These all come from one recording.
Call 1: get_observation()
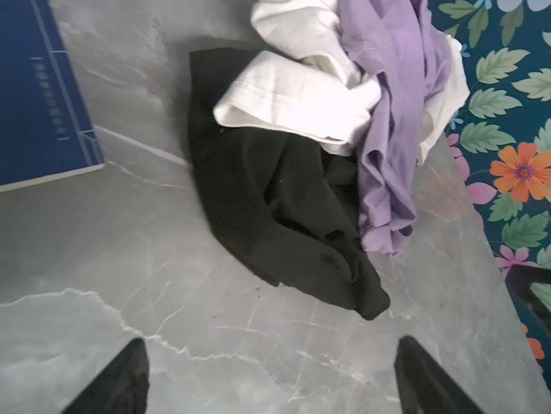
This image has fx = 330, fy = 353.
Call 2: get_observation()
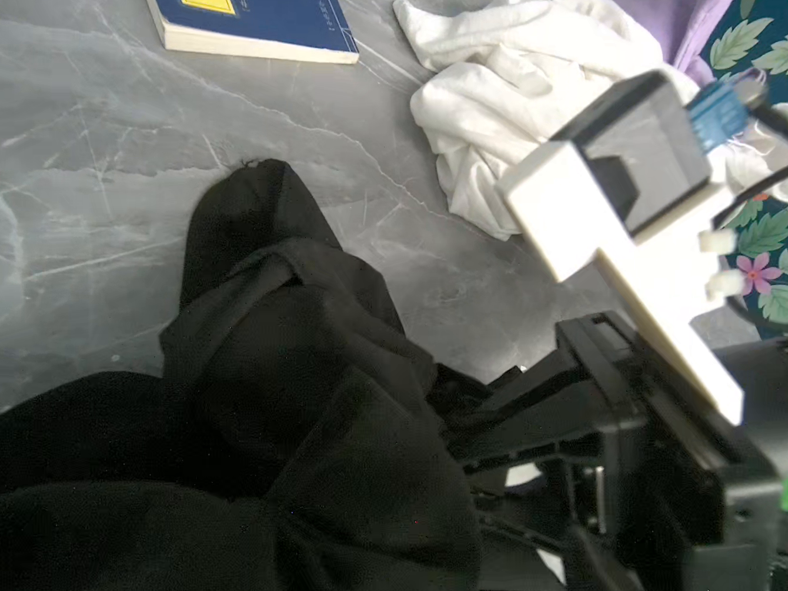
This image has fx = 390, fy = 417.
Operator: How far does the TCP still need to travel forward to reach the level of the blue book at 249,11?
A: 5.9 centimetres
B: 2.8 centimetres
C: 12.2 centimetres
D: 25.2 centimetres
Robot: D
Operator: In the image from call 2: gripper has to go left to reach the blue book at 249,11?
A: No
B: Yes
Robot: B
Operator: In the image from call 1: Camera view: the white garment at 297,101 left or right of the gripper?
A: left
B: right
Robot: B
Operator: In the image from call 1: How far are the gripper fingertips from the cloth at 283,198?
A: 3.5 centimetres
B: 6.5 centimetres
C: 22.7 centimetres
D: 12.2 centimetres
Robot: D
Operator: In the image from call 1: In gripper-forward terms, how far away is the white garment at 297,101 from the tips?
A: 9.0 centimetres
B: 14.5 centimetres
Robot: B
